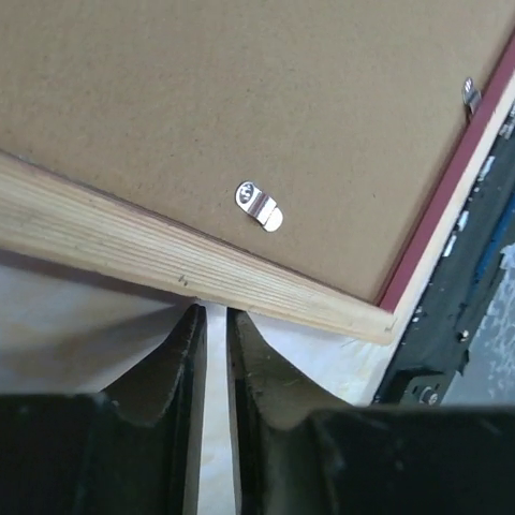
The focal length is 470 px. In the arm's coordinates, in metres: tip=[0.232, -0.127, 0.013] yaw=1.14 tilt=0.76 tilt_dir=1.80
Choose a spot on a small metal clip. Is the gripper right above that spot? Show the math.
Small metal clip: pixel (471, 97)
Going straight down, the gripper lands at: (213, 315)
Gap right in the picture ≈ 0.134 m
Gap up in the picture ≈ 0.060 m
Picture right, in the arm's axes = (cos(yaw), sin(yaw)) = (cos(1.14), sin(1.14)) = (0.418, 0.909)
Picture up, in the arm's axes = (-sin(yaw), cos(yaw)) = (-0.909, 0.418)
Move = gap right × picture right + gap up × picture up = 0.134 × (0.418, 0.909) + 0.060 × (-0.909, 0.418) = (0.001, 0.147) m
New position = tip + move = (0.232, -0.127) + (0.001, 0.147) = (0.233, 0.020) m
Length of the move = √(0.001² + 0.147²) = 0.147 m
Lined up (within 0.02 m)? 0.147 ≥ 0.02, so no
